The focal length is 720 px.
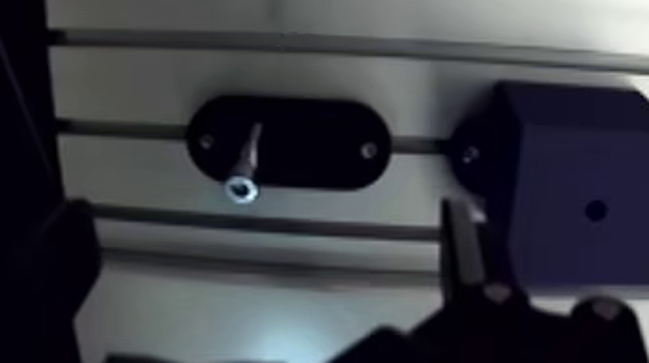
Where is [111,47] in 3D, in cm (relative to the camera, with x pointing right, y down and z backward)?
(-11.3, -6.9, -36.1)

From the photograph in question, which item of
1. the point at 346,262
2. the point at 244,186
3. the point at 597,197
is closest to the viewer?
the point at 597,197

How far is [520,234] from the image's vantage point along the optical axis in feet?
0.983

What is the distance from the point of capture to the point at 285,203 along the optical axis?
38.3 centimetres

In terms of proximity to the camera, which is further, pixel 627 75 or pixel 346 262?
pixel 346 262

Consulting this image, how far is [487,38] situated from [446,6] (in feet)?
0.084

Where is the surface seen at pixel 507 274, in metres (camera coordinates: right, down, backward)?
(0.036, 0.019, -0.140)

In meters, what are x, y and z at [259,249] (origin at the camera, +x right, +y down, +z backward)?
(-0.036, 0.038, -0.396)

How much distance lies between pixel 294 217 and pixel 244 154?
0.213ft

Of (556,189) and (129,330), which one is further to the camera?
(129,330)

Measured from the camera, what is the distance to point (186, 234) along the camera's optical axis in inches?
15.66

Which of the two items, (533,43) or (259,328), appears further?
(259,328)

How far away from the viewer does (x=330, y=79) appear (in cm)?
35.5

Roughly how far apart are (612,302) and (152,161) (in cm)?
30.4

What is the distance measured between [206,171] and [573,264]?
18.5cm

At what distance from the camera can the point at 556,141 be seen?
28.3cm

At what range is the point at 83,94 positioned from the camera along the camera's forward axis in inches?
14.64

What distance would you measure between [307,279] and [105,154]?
131 mm

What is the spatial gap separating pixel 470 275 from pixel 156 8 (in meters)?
0.266

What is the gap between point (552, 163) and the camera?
286 mm

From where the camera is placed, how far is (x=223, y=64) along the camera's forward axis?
0.358 meters

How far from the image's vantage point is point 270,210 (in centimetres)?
38.6

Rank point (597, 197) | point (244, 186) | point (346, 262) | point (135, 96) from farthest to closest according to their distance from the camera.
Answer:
point (346, 262), point (135, 96), point (244, 186), point (597, 197)
